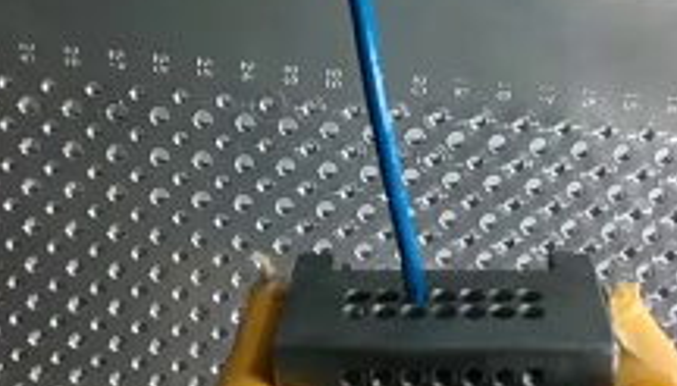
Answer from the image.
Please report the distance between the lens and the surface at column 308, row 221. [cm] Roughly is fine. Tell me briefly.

It's about 46 cm away.

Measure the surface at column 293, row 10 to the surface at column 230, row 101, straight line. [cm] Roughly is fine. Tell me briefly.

Estimated: 5 cm.

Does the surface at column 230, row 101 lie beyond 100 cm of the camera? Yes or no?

No

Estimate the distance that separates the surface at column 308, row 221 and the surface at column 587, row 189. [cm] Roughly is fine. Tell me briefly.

About 14 cm.

